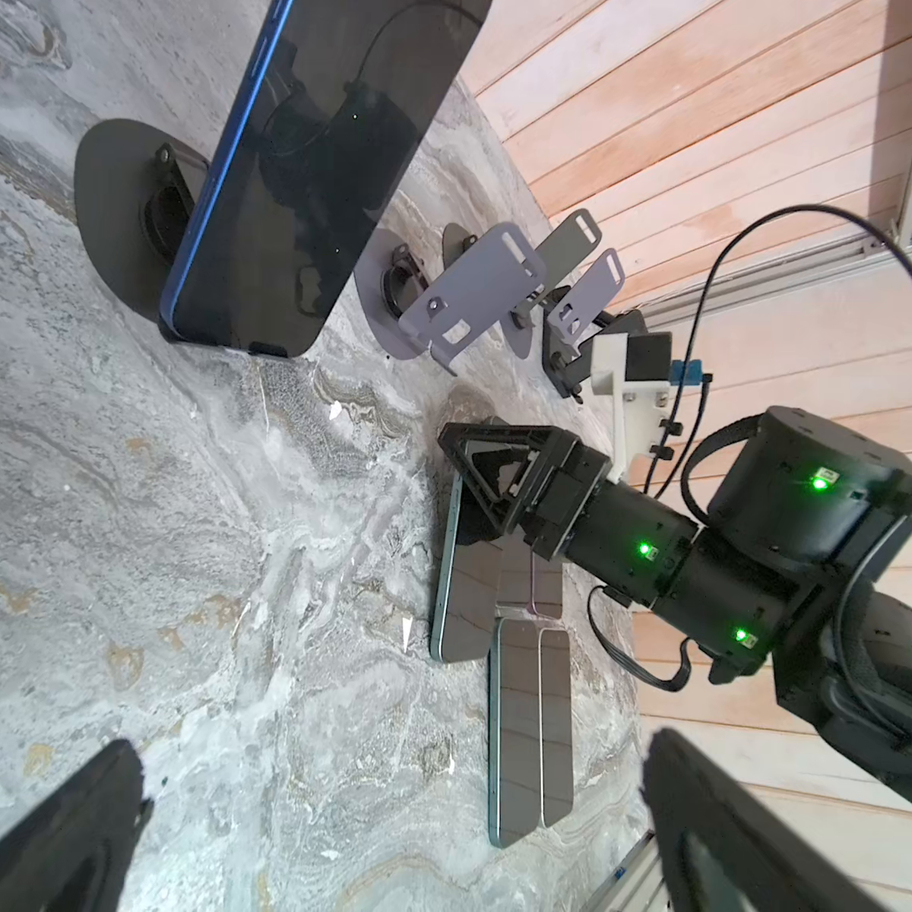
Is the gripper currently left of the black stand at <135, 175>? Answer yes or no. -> No.
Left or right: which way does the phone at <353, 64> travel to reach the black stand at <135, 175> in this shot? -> Left.
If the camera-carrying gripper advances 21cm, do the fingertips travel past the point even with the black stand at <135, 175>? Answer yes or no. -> Yes.
